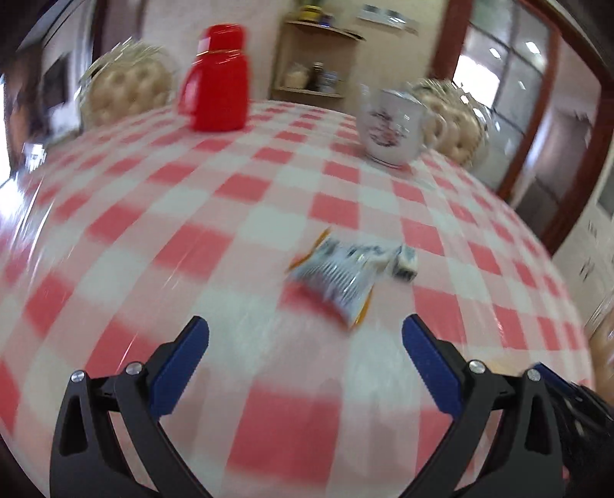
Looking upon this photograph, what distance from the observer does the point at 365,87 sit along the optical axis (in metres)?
0.385

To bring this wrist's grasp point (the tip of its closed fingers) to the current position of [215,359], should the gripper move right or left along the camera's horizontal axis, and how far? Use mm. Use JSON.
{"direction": "left", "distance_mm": 55}

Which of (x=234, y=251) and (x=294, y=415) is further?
(x=234, y=251)

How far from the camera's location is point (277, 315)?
158 millimetres

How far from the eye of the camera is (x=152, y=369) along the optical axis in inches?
2.55

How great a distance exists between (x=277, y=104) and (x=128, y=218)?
67.3 cm

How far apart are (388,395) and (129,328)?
17.9 cm

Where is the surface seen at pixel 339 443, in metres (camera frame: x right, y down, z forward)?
(0.019, 0.109, 0.101)

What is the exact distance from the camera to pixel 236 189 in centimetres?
26.2

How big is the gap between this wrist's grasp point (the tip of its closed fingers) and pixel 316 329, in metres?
0.031

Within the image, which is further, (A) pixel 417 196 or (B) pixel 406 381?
(A) pixel 417 196

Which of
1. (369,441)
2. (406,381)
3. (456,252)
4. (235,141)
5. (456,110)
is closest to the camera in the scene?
(369,441)

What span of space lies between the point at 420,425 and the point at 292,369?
95 millimetres

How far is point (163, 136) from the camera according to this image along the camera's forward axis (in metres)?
0.369

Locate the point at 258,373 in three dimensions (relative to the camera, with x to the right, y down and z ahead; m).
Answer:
(-0.028, 0.072, 0.126)

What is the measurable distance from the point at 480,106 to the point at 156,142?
134.6 centimetres

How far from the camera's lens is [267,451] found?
0.303 ft

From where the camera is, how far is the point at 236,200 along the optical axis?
0.807 feet

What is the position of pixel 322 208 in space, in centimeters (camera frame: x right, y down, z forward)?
(1.8, -4.9, 26.1)

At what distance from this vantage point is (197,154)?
1.040 feet

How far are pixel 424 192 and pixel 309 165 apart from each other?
7.84 inches

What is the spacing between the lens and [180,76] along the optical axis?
82.8cm

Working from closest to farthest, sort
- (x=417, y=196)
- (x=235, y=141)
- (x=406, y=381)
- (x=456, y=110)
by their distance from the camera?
(x=406, y=381)
(x=417, y=196)
(x=235, y=141)
(x=456, y=110)

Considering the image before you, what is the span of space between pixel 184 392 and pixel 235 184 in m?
0.232

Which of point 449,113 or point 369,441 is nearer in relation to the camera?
point 369,441

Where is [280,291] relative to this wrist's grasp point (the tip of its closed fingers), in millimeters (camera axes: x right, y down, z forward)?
(-19, -6, 42)

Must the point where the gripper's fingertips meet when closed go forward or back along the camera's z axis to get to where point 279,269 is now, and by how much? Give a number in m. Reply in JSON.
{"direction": "forward", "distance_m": 0.058}
